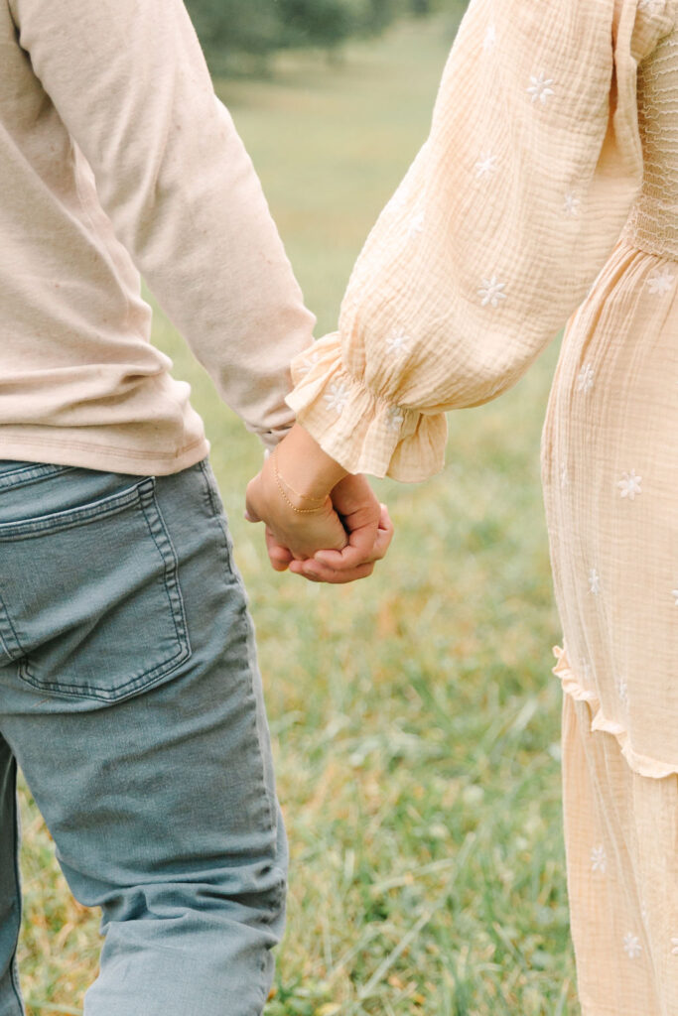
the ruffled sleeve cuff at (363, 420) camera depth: 1.30 metres.
